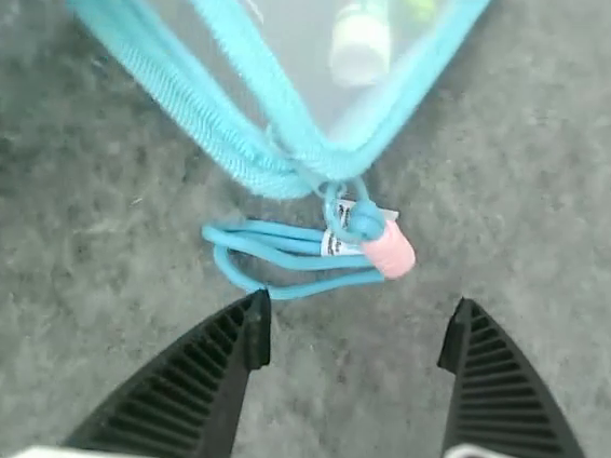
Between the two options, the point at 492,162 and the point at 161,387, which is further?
the point at 492,162

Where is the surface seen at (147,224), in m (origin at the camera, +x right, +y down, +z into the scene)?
(-0.064, -0.002, 0.198)

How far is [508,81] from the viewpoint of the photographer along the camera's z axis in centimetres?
24.8

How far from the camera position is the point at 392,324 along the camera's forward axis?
0.225 meters

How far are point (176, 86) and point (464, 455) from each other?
110mm

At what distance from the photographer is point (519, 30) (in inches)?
9.91

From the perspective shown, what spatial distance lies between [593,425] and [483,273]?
104 mm

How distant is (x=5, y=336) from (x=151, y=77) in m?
0.120

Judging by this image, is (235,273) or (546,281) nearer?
(235,273)

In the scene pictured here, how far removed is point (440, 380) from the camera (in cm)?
23.1

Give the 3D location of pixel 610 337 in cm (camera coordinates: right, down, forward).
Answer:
(16.3, 5.8, 26.0)

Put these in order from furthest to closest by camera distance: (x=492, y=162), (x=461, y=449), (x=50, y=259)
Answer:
1. (x=492, y=162)
2. (x=50, y=259)
3. (x=461, y=449)

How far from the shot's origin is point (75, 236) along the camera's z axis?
0.627 ft

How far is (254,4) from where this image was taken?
209mm

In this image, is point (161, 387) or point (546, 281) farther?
point (546, 281)

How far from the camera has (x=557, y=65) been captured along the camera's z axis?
257 millimetres

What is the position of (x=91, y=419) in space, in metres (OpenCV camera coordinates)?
(-0.037, 0.033, 0.084)

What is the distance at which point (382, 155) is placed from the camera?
0.744 feet

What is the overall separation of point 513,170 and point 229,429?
20.0cm

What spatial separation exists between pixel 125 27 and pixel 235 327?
8.1 centimetres

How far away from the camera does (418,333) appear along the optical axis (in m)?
0.229

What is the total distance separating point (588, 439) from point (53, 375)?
25.9 centimetres

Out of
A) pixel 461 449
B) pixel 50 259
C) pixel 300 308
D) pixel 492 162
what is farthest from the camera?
pixel 492 162
